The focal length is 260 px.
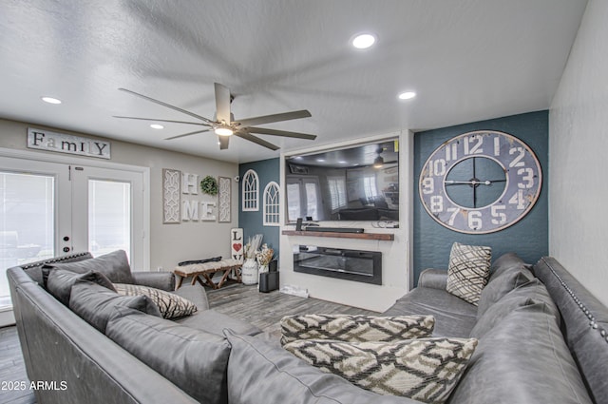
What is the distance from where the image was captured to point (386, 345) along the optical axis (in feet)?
2.56

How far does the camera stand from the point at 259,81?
2.17 meters

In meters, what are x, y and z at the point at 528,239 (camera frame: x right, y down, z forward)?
(2.37, 0.39, 2.79)

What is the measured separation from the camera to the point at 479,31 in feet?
5.12

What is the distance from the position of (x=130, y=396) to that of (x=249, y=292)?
3.93 m

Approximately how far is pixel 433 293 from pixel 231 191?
427 centimetres

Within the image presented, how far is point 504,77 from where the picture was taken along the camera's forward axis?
2.09 metres

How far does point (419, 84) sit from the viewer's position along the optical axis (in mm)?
2215

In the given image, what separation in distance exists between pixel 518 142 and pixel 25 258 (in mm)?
5783

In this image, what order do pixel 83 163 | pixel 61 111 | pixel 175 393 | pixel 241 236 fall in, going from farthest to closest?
pixel 241 236
pixel 83 163
pixel 61 111
pixel 175 393

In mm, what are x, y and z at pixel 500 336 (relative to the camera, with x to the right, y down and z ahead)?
(679, 464, 915)

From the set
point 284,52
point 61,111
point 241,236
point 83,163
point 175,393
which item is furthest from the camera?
point 241,236

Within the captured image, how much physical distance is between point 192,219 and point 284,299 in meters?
2.27

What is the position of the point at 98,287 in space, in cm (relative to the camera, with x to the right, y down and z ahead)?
(-118, 49, 151)

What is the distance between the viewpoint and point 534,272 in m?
2.28

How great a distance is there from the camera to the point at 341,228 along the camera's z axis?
3912 mm

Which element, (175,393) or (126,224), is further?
(126,224)

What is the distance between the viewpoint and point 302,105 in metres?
2.69

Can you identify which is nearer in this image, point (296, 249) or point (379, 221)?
point (379, 221)

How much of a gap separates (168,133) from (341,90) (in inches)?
98.3

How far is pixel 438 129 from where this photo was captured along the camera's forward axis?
333cm

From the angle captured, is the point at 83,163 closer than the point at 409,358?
No

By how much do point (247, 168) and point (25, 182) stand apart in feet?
10.7
